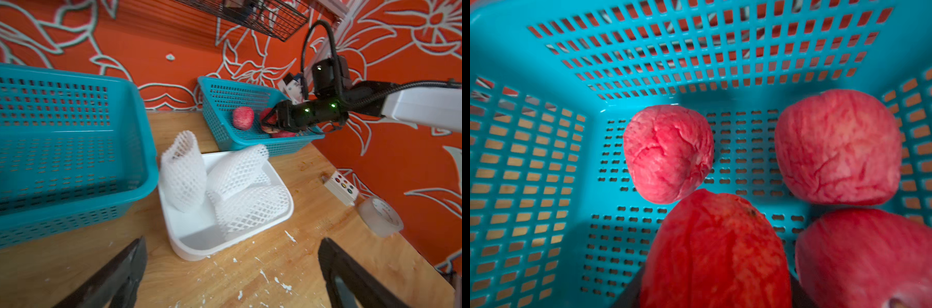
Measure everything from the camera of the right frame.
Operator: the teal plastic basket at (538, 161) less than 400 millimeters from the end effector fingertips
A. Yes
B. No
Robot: A. Yes
